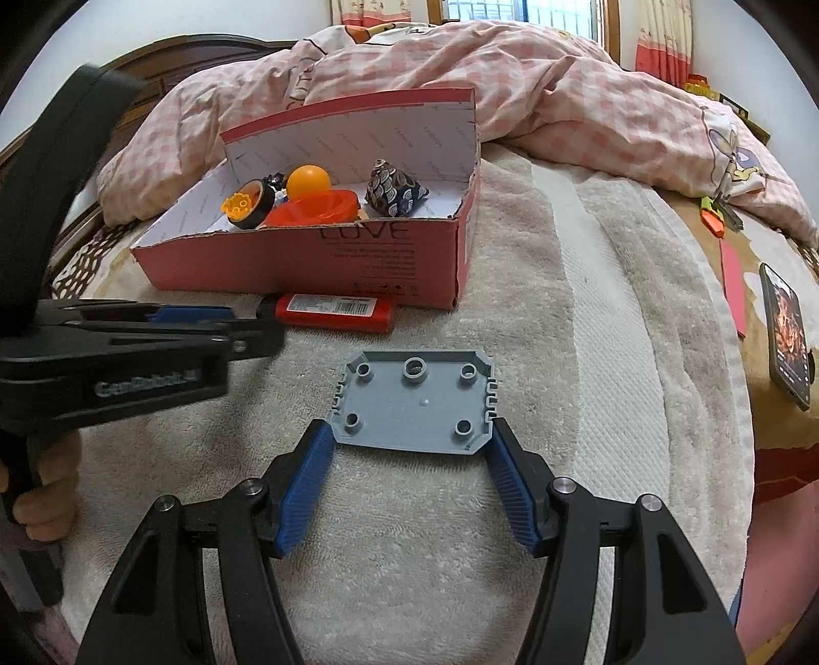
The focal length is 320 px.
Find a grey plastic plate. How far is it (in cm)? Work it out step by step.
Pixel: (419, 400)
Endpoints: (334, 397), (496, 403)
Span in pixels = sqrt((496 - 334)^2 + (403 - 397)^2) = 162 px
Real span ≈ 6.8 cm
Depth = focal length * real span / span in pixels = 320 * 6.8 / 162 = 13.4 cm
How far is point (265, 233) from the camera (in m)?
0.14
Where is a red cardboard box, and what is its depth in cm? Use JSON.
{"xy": [425, 130], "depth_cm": 22.5}
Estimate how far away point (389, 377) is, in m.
0.14
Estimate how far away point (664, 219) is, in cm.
20.4
